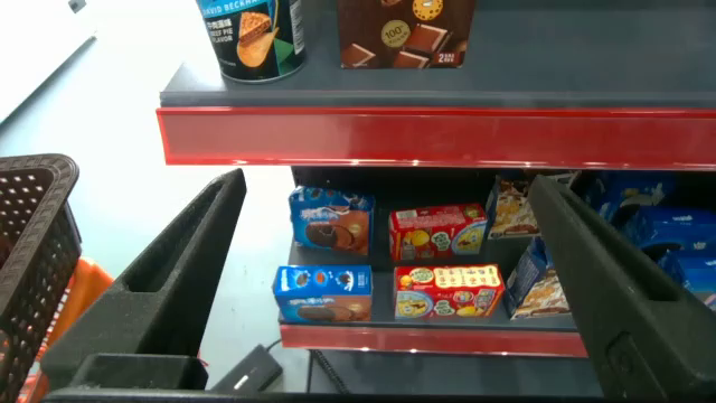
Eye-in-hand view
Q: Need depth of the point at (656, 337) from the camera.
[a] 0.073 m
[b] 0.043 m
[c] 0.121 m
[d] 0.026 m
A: a
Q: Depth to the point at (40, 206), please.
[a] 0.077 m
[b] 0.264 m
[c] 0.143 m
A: b
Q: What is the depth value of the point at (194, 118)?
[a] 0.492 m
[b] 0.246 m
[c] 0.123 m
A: b
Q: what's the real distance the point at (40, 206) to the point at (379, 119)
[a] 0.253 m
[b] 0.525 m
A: a
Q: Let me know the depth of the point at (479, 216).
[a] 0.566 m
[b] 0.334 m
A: a
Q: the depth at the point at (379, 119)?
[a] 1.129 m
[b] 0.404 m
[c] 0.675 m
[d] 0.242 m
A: d
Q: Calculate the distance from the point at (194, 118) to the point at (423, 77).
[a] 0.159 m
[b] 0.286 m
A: a
